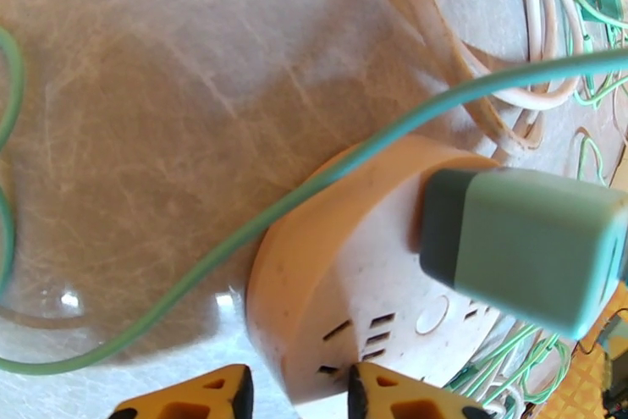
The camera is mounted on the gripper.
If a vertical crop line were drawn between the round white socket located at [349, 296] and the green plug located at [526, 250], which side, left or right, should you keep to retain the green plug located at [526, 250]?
Right
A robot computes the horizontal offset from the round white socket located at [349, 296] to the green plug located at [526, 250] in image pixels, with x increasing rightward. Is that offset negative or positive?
Positive
